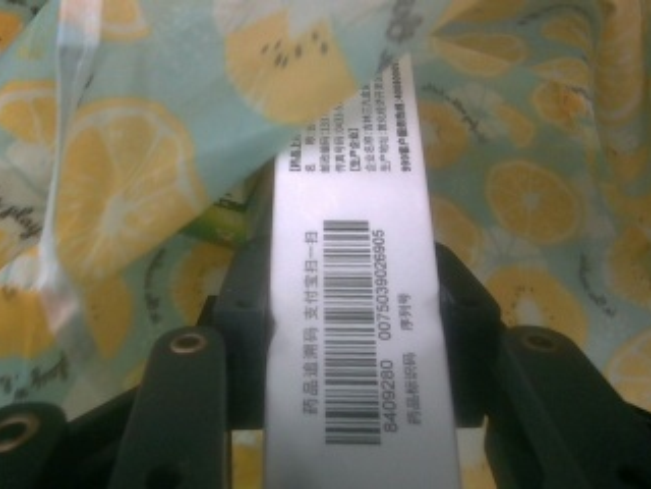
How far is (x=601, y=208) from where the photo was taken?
24.0cm

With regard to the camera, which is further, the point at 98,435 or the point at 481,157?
the point at 481,157

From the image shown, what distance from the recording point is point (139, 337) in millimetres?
178

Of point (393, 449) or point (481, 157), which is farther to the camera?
point (481, 157)

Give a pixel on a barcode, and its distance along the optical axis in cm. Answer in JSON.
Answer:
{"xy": [348, 324], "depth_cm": 7.0}

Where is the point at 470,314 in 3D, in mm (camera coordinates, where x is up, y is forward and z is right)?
(-11, 70, 23)

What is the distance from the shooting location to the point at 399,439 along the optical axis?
0.062 m

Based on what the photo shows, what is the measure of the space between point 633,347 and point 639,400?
0.95 inches

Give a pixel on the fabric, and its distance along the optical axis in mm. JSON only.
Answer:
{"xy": [119, 172], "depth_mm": 82}

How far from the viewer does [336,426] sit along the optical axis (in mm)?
63

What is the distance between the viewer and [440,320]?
7.1 centimetres

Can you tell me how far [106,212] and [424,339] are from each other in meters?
0.062

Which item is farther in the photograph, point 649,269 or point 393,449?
point 649,269

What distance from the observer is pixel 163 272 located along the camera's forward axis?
0.625 ft

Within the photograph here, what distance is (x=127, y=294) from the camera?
18.4cm

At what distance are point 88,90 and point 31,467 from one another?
66 millimetres

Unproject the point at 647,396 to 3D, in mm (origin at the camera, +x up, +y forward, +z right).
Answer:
(-64, 195, 136)

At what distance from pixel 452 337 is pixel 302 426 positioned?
2.7cm

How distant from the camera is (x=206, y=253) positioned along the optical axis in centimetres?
19.7
